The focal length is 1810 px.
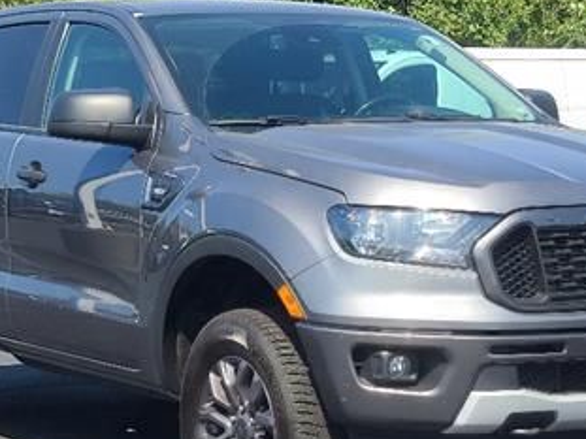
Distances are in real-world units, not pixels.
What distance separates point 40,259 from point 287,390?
1732 mm

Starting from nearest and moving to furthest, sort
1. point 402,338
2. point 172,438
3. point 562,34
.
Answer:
1. point 402,338
2. point 172,438
3. point 562,34

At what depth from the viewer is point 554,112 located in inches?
310

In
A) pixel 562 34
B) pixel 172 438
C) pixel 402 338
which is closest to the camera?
pixel 402 338

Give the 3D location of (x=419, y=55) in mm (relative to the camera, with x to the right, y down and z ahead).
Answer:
(530, -687, 7594)

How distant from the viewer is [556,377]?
5.69m

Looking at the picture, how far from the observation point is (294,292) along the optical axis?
5.86 m

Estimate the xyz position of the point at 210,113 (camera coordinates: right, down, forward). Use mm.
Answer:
(-307, -390, 6709)

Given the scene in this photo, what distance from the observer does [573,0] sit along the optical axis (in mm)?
27964

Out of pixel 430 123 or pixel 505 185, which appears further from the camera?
pixel 430 123

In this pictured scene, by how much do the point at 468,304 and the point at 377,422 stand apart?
48 cm

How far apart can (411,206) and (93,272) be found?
1.70 m

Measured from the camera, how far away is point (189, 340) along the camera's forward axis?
668cm

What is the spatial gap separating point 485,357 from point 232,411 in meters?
1.07

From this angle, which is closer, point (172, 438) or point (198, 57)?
point (198, 57)

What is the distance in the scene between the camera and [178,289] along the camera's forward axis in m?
6.50

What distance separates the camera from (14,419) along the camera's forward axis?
30.0 feet

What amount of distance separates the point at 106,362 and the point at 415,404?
5.64ft

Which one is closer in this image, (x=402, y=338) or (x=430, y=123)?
(x=402, y=338)

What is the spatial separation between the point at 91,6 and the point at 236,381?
2057 mm

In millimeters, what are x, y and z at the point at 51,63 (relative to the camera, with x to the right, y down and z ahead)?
(-1021, -661, 7680)

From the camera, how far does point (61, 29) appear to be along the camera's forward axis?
303 inches

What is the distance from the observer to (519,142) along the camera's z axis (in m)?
6.38
